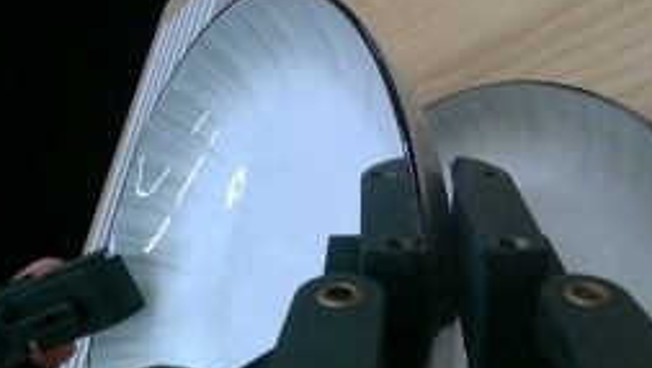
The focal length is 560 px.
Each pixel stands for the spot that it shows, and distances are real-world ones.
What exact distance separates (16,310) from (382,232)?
0.182 metres

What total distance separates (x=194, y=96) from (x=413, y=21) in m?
0.150

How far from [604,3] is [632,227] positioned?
0.102 m

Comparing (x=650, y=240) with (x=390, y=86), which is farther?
(x=650, y=240)

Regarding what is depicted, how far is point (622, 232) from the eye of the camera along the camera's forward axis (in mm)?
162

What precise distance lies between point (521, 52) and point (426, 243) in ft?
0.613

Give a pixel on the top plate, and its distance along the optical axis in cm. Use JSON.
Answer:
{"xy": [253, 184], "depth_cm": 20.7}

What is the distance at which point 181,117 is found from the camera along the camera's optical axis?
0.218 meters

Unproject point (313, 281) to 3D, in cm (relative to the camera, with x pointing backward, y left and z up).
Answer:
(-7.4, 0.1, -1.3)

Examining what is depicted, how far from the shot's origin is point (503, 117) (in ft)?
0.642

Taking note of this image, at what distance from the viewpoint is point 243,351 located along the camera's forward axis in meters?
0.193

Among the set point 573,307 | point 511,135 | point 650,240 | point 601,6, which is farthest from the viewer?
point 601,6

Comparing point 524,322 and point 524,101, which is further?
point 524,101

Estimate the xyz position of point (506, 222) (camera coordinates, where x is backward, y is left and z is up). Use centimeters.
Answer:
(-8.0, -2.7, -0.6)

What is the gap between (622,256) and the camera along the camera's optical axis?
159mm

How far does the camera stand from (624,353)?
0.186 feet

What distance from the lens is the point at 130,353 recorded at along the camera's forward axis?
0.217 metres

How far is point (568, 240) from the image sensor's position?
0.556 ft
